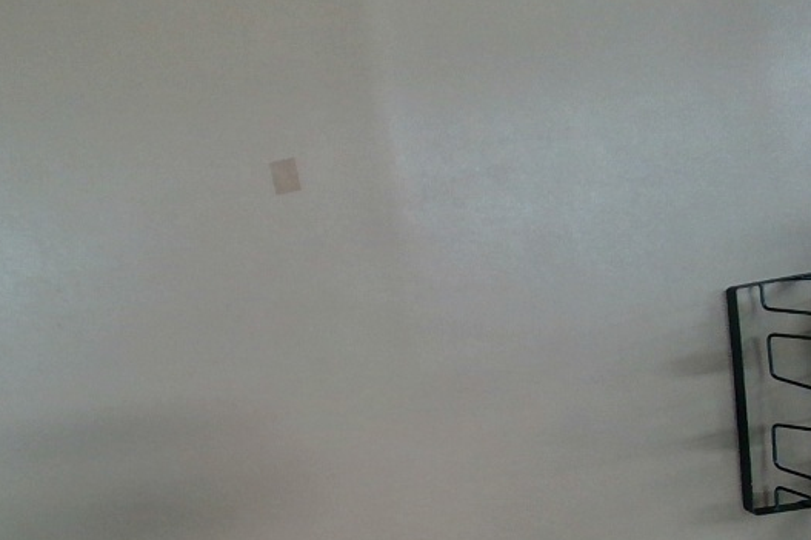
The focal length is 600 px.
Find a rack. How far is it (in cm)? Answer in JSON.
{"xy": [776, 316], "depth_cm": 56.7}
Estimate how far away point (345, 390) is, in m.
0.57
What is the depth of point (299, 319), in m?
0.56
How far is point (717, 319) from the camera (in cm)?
56.7
